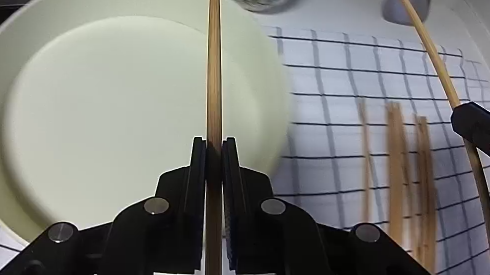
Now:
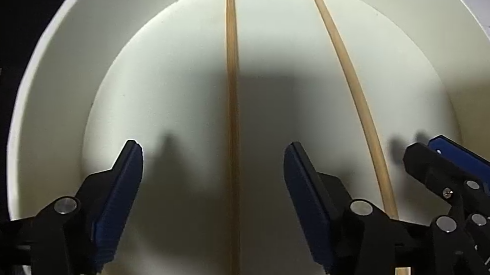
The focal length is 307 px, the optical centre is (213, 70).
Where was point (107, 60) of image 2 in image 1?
[23, 61]
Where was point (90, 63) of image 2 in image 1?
[12, 60]
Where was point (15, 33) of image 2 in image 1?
out of view
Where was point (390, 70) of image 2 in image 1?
[193, 66]
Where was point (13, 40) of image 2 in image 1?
out of view
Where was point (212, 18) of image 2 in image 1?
[80, 41]
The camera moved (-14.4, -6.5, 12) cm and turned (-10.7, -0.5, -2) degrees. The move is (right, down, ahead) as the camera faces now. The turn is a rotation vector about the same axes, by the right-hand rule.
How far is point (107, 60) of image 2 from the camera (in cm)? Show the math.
Match in image 1: (23, 61)
Lens distortion: too large to triangulate
Depth by eye ≈ 16.6 cm
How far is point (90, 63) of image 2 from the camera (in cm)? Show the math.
Match in image 1: (12, 60)
Lens distortion: too large to triangulate
Depth by eye ≈ 14.8 cm
